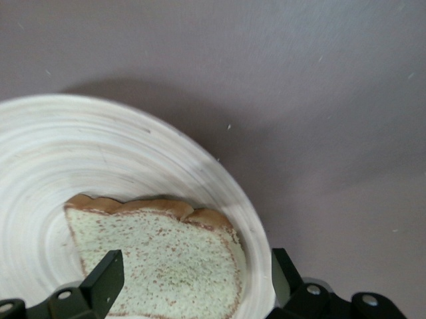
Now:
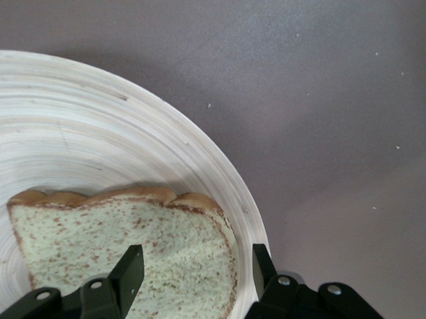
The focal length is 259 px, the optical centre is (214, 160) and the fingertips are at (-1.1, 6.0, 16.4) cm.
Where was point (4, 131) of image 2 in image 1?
[60, 150]
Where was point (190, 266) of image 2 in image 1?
[202, 270]
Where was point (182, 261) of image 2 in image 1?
[195, 266]
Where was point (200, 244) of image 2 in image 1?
[209, 255]
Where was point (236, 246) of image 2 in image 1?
[243, 258]
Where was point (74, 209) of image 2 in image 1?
[111, 215]
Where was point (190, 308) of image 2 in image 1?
[202, 302]
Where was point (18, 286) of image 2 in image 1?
[74, 264]
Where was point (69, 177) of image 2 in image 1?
[109, 186]
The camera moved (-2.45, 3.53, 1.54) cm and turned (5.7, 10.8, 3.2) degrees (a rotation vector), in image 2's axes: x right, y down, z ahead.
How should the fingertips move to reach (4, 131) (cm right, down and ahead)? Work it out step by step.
Same point in image 1: (60, 150)
Lens distortion: small
With the camera's turn undone = (60, 150) rotated by (-5.7, -10.8, -3.2) degrees = (-16, 188)
Parallax in y = 188 - 131 = 57 px
Pixels from centre = 188 - 160 = 28 px
Depth = (focal length * move down - pixels from centre * move ahead) / parallax = (259 * 3.53 - 28 * 1.54) / 57 = (914.27 - 43.12) / 57 = 871.15 / 57 = 15.3 cm
Right of the camera: about -12.6 cm
Down from the camera: about -1.8 cm
Offset = (right, down, depth) - fingertips = (-12.6, -1.8, 15.3) - (-1.1, 6.0, 16.4) = (-11.5, -7.8, -1.1) cm
Between the fingers? no
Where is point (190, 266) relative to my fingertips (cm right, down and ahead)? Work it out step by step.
Same point in image 1: (202, 270)
Lens distortion: small
With the camera's turn undone = (202, 270) rotated by (-5.7, -10.8, -3.2) degrees = (158, 307)
Parallax in y = 307 - 266 = 41 px
Pixels from centre = 307 - 160 = 147 px
Depth = (focal length * move down - pixels from centre * move ahead) / parallax = (259 * 3.53 - 147 * 1.54) / 41 = (914.27 - 226.38) / 41 = 687.89 / 41 = 16.8 cm
Right of the camera = (x - centre x) * depth / focal length = (190 - 214) * 16.8 / 259 = -1.6 cm
Down from the camera = (y - centre y) * depth / focal length = (266 - 160) * 16.8 / 259 = 6.9 cm
Offset = (right, down, depth) - fingertips = (-1.6, 6.9, 16.8) - (-1.1, 6.0, 16.4) = (-0.5, 0.9, 0.4) cm
Between the fingers? yes
